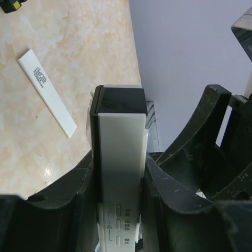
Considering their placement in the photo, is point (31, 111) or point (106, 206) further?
point (31, 111)

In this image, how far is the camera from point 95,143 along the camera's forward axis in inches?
3.66

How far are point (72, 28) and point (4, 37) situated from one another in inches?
5.71

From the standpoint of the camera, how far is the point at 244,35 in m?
0.141

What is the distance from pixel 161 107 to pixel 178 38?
236 mm

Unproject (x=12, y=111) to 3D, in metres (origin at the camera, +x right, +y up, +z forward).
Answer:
(-0.142, 0.019, 0.282)

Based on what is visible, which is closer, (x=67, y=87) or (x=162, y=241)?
(x=162, y=241)

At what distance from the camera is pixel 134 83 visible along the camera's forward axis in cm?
64.9

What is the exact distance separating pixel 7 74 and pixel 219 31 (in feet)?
1.794

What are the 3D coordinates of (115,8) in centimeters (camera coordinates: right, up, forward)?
(-2.5, 27.4, 53.5)

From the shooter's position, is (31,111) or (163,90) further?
(163,90)

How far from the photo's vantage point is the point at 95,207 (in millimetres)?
109

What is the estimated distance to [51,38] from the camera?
343 millimetres

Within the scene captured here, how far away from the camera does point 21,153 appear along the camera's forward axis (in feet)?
0.971

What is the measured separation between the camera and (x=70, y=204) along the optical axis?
0.208ft

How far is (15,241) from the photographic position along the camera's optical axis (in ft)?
0.112

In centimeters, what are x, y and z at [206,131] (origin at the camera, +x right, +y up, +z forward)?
(6.3, -0.5, 18.1)

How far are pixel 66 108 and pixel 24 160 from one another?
0.370ft

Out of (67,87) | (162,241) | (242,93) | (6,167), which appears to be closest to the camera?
(162,241)

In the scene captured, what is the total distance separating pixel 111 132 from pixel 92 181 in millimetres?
23

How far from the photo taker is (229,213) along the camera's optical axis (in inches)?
1.28

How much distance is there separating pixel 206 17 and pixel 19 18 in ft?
1.615

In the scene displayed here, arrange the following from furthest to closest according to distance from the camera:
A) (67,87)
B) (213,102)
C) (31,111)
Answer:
(67,87), (31,111), (213,102)
